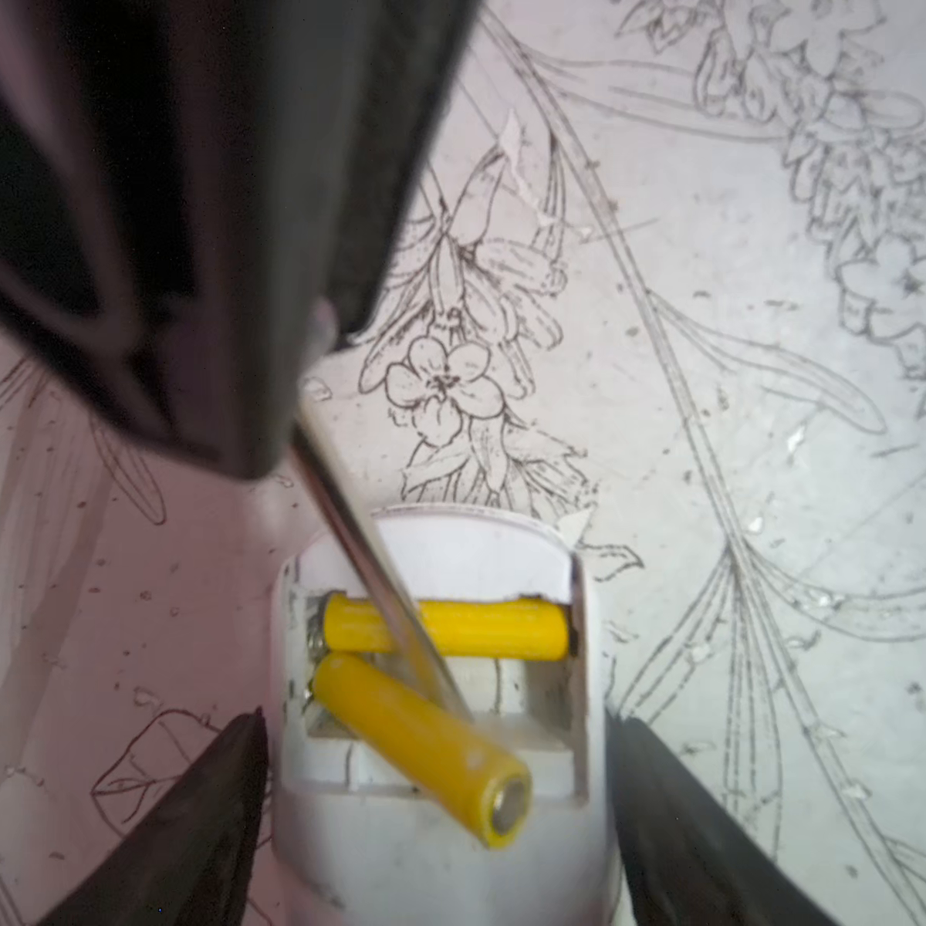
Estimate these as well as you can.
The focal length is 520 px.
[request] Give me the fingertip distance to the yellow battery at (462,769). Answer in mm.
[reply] 27
